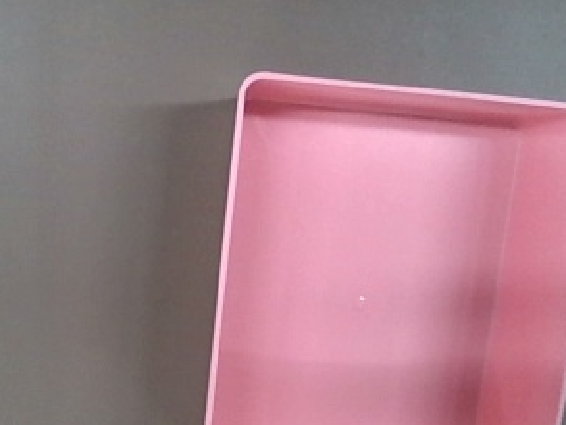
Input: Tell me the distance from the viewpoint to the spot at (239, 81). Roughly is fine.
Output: 22 inches
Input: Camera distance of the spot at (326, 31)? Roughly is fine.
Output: 23 inches
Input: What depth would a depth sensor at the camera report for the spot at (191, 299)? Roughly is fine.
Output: 23 inches
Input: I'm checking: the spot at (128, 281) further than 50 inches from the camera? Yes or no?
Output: no
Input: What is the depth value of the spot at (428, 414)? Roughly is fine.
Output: 24 inches
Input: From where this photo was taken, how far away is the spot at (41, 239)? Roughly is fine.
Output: 22 inches
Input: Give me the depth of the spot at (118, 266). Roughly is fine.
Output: 22 inches
